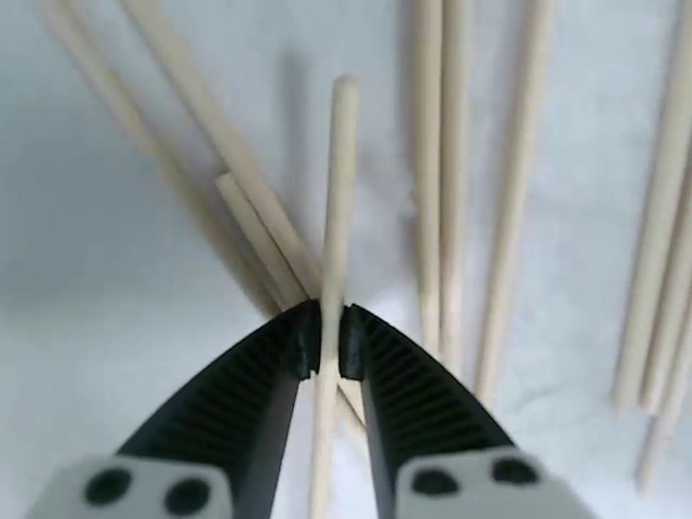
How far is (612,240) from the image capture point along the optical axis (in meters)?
0.132

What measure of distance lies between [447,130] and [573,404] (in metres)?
0.094

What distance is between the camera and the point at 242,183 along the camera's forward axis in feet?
0.402

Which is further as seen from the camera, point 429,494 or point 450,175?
point 450,175

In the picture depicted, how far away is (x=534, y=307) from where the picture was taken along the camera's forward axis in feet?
0.456

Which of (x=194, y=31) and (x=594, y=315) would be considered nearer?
(x=194, y=31)

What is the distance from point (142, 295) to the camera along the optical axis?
5.25 inches

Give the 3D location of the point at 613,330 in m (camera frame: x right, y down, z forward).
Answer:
(0.075, 0.020, 0.142)

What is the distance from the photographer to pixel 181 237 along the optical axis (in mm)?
128

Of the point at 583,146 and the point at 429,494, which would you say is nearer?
the point at 429,494

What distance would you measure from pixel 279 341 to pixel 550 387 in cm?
8.7

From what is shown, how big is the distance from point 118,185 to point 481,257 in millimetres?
96

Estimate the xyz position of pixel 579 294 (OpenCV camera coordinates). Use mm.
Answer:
(63, 10, 138)

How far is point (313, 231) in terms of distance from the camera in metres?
0.129

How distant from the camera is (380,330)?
0.386ft

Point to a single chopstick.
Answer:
(336, 196)

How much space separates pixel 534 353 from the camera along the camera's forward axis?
0.144m
